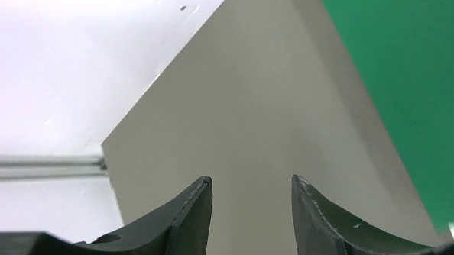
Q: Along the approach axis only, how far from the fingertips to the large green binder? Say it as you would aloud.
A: four inches
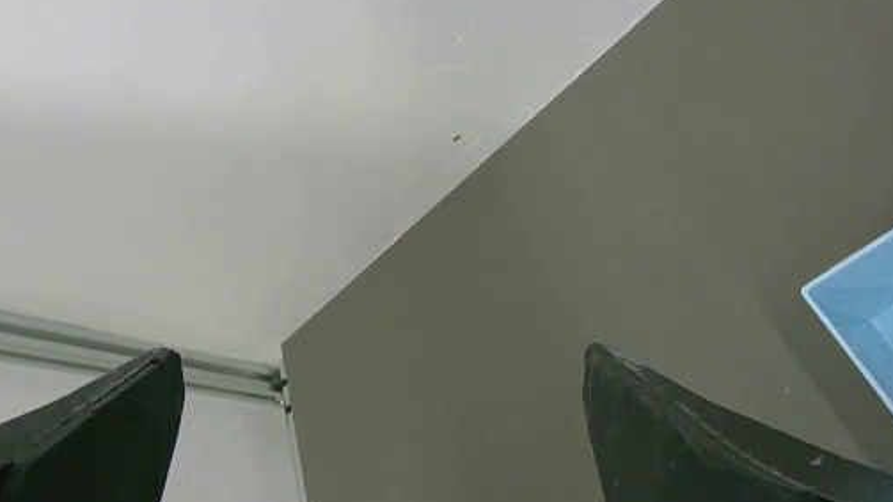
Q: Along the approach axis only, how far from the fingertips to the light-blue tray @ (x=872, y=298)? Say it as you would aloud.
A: four inches
